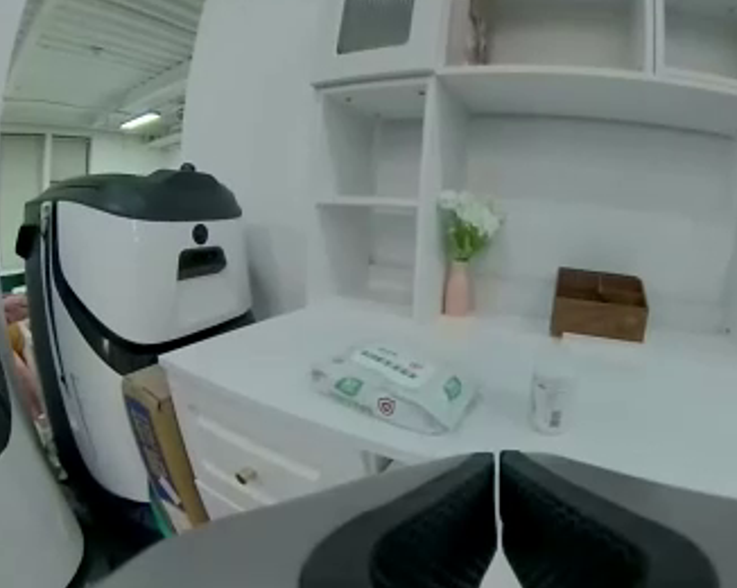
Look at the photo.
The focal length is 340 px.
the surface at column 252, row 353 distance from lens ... 57.3 centimetres
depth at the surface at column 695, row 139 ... 49.3 centimetres
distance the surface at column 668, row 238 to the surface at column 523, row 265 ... 36.5 centimetres
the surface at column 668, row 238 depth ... 56.7 centimetres
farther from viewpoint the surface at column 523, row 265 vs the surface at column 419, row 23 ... The surface at column 523, row 265
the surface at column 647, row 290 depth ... 60.9 centimetres
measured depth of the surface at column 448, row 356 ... 54.5 centimetres
